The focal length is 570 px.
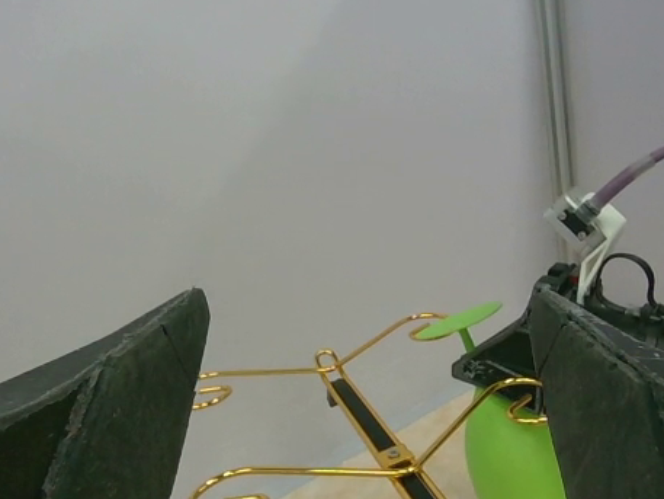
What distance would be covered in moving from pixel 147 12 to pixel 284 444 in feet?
1.843

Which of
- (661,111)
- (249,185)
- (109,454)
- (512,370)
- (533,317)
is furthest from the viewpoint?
(661,111)

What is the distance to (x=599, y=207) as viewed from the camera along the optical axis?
1.197 ft

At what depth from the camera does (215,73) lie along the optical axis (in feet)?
2.144

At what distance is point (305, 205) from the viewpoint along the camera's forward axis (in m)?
0.736

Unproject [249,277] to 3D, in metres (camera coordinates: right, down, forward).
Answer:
(-0.102, 0.034, 0.718)

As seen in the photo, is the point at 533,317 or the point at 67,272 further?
the point at 67,272

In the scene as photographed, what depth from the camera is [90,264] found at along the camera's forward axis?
2.063ft

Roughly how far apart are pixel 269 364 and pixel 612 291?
1.902ft

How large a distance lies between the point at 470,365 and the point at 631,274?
567mm

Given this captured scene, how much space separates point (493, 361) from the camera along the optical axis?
431mm

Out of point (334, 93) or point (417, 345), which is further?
point (417, 345)

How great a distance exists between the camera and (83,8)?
57.9cm

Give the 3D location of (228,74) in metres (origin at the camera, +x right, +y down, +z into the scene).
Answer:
(-0.119, -0.203, 0.660)

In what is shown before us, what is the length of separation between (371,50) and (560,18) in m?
0.335

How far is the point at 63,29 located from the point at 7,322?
0.303m

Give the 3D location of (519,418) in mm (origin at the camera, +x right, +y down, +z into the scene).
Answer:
(139, 125, 416)

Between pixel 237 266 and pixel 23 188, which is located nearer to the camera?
pixel 23 188

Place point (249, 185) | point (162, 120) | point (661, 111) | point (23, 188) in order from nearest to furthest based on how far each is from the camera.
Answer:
1. point (23, 188)
2. point (162, 120)
3. point (249, 185)
4. point (661, 111)

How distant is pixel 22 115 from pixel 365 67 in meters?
0.404

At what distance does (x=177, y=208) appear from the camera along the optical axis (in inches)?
26.06

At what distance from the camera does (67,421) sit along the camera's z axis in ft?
0.277

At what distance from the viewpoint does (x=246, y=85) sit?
2.206 feet
